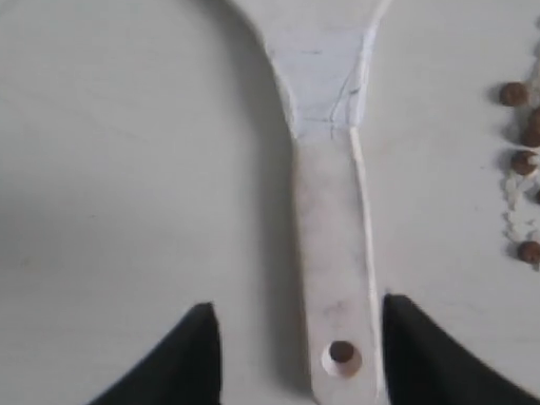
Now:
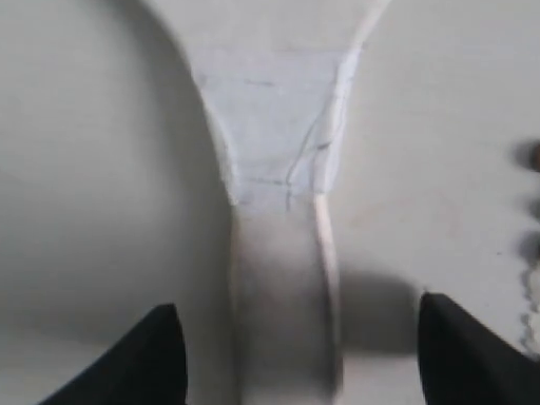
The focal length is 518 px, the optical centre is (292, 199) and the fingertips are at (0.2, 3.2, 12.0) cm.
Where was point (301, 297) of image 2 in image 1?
[342, 202]
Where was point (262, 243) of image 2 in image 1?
[314, 163]
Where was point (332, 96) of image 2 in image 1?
[359, 58]
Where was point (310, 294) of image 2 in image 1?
[348, 199]
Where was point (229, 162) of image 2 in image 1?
[291, 108]
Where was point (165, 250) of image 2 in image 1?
[242, 180]
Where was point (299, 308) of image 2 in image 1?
[340, 210]
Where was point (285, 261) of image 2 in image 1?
[330, 175]
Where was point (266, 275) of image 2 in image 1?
[317, 187]
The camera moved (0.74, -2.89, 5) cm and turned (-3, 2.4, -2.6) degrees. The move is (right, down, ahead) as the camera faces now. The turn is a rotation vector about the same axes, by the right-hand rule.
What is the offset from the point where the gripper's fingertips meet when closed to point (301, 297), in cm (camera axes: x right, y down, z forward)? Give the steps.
Same point in image 1: (342, 202)
Lens distortion: small
Corrected for the turn = (342, 202) rotated by (3, -2.4, 2.6) degrees = (321, 177)
Disparity in y = 177 - 297 = -120 px
Pixels from centre = 177 - 199 = -22 px
Depth = (focal length · move down - pixels from centre · move ahead) / disparity = (518 · (-2.89) - (-22) · 5) / (-120) = (-1497.02 - (-110)) / (-120) = -1387.02 / (-120) = 11.6 cm
Right of the camera = (x - centre x) · depth / focal length = (301 - 292) · 11.6 / 518 = 0.2 cm
Down from the camera = (y - centre y) · depth / focal length = (297 - 199) · 11.6 / 518 = 2.2 cm
Offset = (right, down, depth) - fingertips = (0.2, 2.2, 11.6) - (0.2, 3.2, 12.0) = (0.0, -1.0, -0.4) cm
If I closed now, would that point be between the fingertips? maybe
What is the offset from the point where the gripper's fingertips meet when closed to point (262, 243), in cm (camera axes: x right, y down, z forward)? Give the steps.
Same point in image 1: (314, 163)
Lens distortion: small
Corrected for the turn = (314, 163) rotated by (3, -2.4, 2.6) degrees = (295, 136)
Disparity in y = 136 - 243 = -107 px
Pixels from centre = 136 - 199 = -63 px
Depth = (focal length · move down - pixels from centre · move ahead) / disparity = (518 · (-2.89) - (-63) · 5) / (-107) = (-1497.02 - (-315)) / (-107) = -1182.02 / (-107) = 11.0 cm
Right of the camera = (x - centre x) · depth / focal length = (262 - 292) · 11.0 / 518 = -0.6 cm
Down from the camera = (y - centre y) · depth / focal length = (243 - 199) · 11.0 / 518 = 0.9 cm
Offset = (right, down, depth) - fingertips = (-0.6, 0.9, 11.0) - (0.2, 3.2, 12.0) = (-0.8, -2.3, -1.0) cm
If I closed now, would that point be between the fingertips? no
